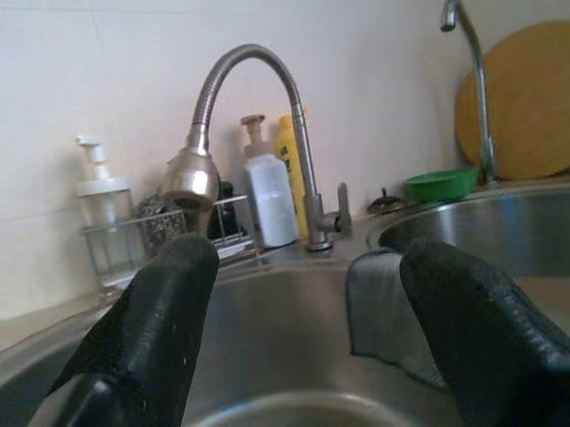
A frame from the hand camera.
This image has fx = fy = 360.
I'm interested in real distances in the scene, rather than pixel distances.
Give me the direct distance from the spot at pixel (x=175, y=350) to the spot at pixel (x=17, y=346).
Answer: 0.370 m
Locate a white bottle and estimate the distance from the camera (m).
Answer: (x=270, y=197), 0.517 m
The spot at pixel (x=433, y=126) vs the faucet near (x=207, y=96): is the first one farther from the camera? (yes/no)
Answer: yes
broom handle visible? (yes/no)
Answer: no
